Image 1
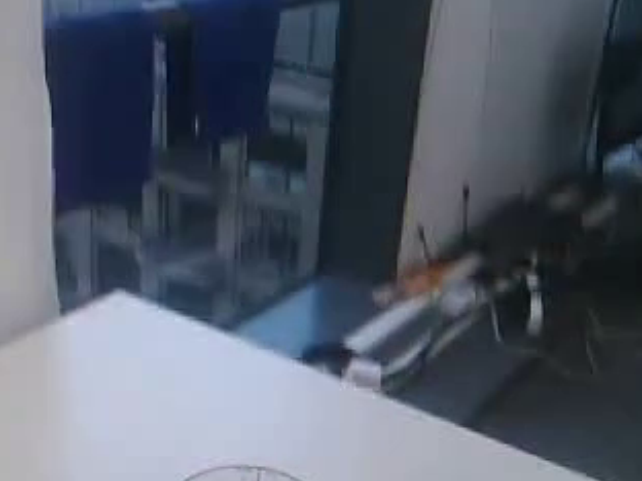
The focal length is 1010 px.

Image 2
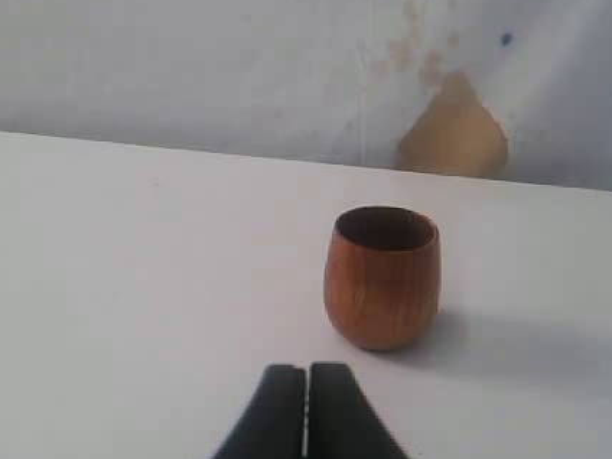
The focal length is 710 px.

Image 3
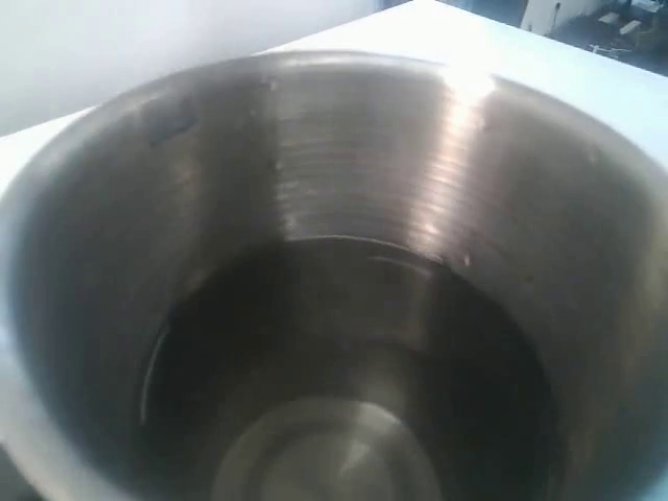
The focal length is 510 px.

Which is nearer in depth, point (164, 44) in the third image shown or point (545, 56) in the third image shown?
point (164, 44) in the third image shown
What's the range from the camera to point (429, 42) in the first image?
around 263 cm
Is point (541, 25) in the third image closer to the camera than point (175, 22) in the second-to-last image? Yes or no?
no
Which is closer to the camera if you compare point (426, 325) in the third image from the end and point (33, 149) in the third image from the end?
point (33, 149) in the third image from the end
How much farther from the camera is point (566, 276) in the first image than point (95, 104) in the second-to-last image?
222 cm
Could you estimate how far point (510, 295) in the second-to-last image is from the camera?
around 54 cm
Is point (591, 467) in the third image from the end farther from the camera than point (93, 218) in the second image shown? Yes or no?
yes
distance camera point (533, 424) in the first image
around 241 cm
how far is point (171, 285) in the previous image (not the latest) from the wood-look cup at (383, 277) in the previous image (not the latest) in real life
around 18 cm
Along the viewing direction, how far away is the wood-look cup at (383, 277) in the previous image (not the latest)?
around 43 cm
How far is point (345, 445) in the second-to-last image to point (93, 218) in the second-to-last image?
around 56 cm
